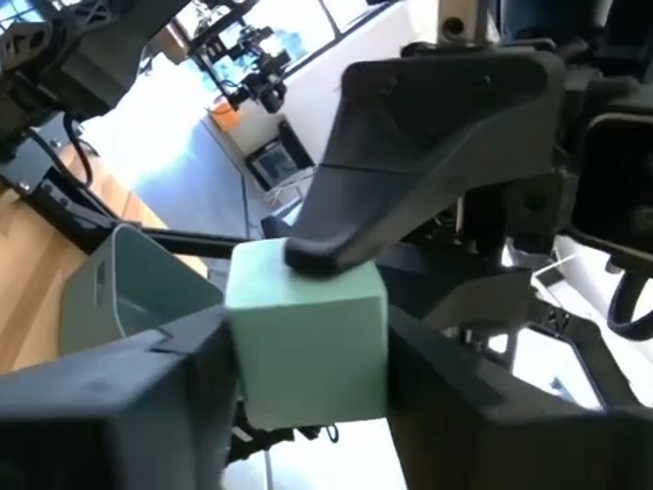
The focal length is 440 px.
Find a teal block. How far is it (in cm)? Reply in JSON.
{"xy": [308, 321], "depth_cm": 8.7}
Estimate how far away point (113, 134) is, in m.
2.558
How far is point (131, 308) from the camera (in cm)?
47.6
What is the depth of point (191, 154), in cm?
354.9
